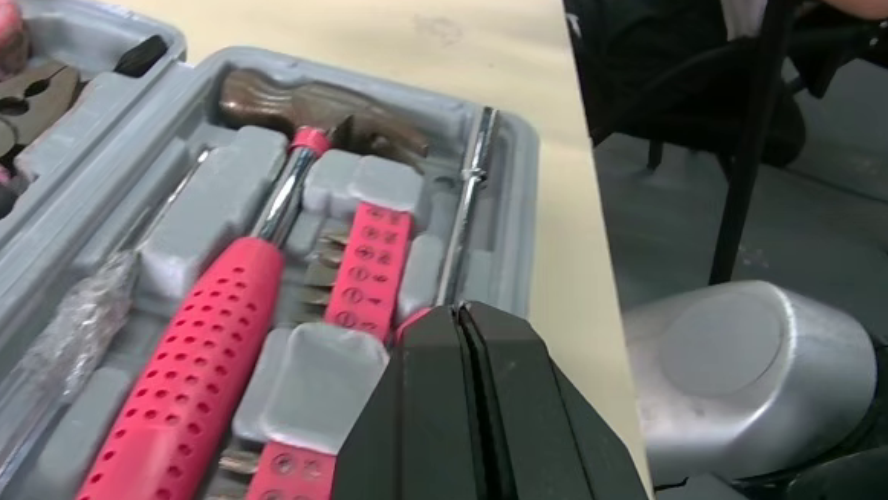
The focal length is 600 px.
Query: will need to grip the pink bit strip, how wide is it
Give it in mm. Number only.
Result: 17
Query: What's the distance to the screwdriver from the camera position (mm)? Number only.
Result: 130
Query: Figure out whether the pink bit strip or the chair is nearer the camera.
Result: pink bit strip
